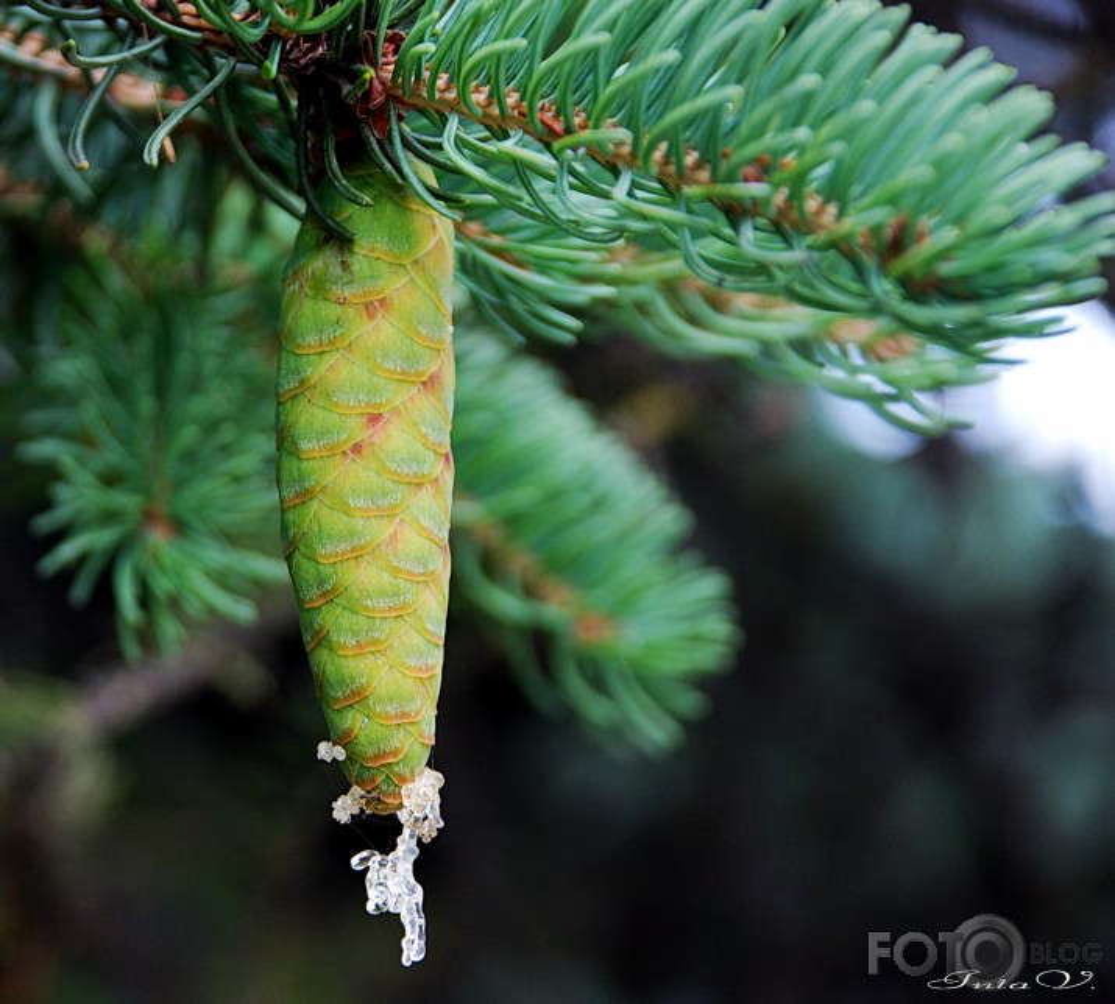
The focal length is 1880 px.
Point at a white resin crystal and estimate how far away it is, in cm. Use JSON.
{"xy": [401, 862], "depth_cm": 23.2}
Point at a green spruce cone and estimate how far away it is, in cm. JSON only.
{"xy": [370, 474], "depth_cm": 23.0}
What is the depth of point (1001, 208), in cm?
22.5
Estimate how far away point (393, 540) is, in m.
0.230
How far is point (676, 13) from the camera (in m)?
0.221
